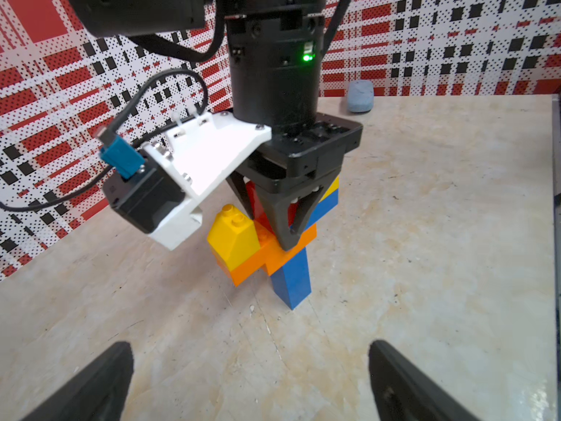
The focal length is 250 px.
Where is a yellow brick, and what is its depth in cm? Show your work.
Pixel: (233, 238)
Edge pixels: (216, 216), (249, 257)
Span in the image = √((249 - 216)² + (257 - 216)²) = 53 px
Real span ≈ 4.0 cm
Depth = focal length × real span / span in the image = 250 × 4.0 / 53 = 18.9 cm
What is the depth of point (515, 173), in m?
0.342
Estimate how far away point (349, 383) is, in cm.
21.8
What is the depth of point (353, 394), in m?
0.212
